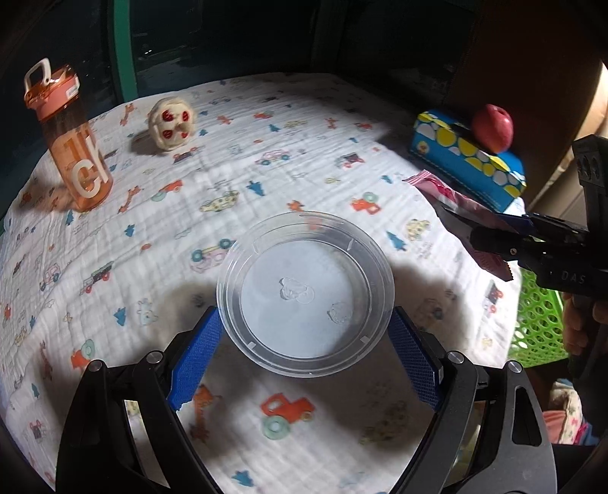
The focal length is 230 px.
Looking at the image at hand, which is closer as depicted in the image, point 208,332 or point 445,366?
point 445,366

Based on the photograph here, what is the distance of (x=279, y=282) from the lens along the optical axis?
134 millimetres

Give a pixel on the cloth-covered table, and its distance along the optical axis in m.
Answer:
[265,171], 0.302 m

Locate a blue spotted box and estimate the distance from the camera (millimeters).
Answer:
(471, 160), 296 millimeters

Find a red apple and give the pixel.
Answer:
[492, 127]

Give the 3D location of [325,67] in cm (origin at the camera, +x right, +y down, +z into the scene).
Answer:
(6.6, -61.8, 64.2)

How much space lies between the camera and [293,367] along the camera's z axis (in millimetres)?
110

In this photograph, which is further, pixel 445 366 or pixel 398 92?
pixel 398 92

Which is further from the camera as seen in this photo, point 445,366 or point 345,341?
point 345,341

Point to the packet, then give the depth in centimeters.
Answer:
(448,193), 14.6 centimeters

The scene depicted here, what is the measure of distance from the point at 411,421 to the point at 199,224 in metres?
0.286

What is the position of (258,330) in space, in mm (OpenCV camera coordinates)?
(-26, 46, 120)

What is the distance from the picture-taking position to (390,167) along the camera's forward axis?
13.63 inches

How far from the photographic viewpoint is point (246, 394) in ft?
0.495

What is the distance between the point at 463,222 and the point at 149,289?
10.93 inches

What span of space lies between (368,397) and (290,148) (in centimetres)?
33.8

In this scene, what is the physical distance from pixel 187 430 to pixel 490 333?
315mm

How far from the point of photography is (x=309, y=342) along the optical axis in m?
0.118

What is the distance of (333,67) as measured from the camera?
650 mm

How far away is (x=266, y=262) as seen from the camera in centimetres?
13.9

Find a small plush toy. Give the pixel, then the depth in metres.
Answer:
[173, 124], 0.273 metres

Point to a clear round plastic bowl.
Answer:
[304, 288]

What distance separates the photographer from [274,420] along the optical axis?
141 mm
